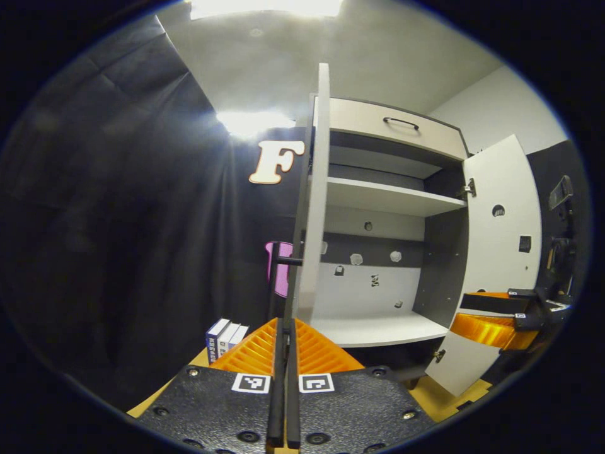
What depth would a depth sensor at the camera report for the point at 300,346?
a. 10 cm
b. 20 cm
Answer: a
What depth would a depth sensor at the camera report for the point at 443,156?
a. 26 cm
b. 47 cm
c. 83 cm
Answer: b
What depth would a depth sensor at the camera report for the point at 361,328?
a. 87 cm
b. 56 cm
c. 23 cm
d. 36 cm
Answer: b
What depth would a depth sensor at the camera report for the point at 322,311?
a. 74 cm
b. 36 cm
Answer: a
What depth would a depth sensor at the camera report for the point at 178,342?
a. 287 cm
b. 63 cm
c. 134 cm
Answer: b
